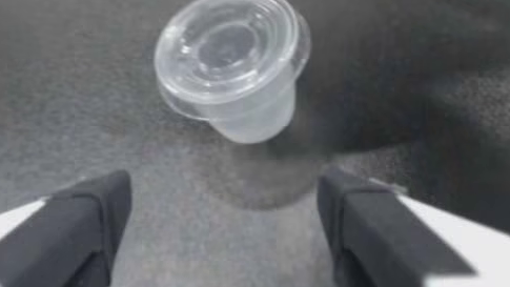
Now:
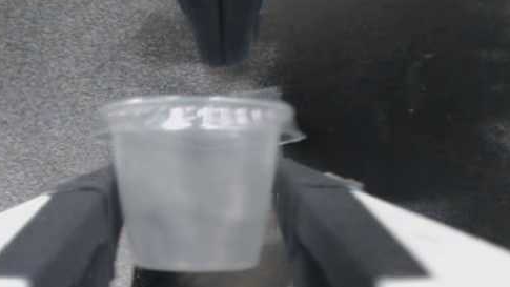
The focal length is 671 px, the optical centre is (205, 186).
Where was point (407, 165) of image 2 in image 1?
[369, 110]
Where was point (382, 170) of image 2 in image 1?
[351, 115]
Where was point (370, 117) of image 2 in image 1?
[343, 81]
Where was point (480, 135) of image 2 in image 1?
[420, 88]
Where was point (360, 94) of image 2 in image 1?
[336, 67]
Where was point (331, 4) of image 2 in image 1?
[317, 11]
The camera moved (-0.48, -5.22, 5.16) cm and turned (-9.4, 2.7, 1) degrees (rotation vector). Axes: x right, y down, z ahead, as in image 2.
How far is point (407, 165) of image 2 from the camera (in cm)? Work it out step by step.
Match in image 1: (369, 110)
Lens distortion: small
Without the rotation = (369, 110) rotated by (9.4, -2.7, -1) degrees = (338, -6)
Shift in y = -6 - 165 = -171 px
Pixels from centre = -6 - 186 = -192 px
Depth = (focal length * move down - pixels from centre * move ahead) / shift = (671 * (-5.22) - (-192) * 5.16) / (-171) = (-3502.62 - (-990.72)) / (-171) = -2511.9 / (-171) = 14.7 cm
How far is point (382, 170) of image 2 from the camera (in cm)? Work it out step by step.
Match in image 1: (351, 115)
Lens distortion: small
Without the rotation = (351, 115) rotated by (9.4, -2.7, -1) degrees = (320, -1)
Shift in y = -1 - 170 = -171 px
Pixels from centre = -1 - 186 = -187 px
Depth = (focal length * move down - pixels from centre * move ahead) / shift = (671 * (-5.22) - (-187) * 5.16) / (-171) = (-3502.62 - (-964.92)) / (-171) = -2537.7 / (-171) = 14.8 cm
